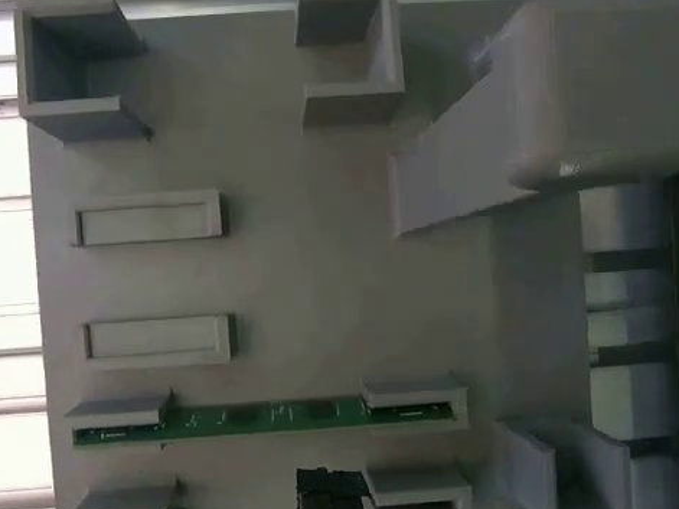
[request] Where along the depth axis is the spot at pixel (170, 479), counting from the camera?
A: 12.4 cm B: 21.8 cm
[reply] B: 21.8 cm
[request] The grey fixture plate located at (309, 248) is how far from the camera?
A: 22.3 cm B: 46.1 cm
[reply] A: 22.3 cm
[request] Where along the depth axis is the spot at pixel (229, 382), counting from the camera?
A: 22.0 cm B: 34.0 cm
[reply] A: 22.0 cm
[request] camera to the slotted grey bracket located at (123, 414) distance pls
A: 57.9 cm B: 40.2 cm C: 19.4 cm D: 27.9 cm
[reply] C: 19.4 cm
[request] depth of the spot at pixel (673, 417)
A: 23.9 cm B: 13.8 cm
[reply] A: 23.9 cm
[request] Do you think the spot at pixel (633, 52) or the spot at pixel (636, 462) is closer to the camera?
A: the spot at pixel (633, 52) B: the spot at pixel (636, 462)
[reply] A: the spot at pixel (633, 52)
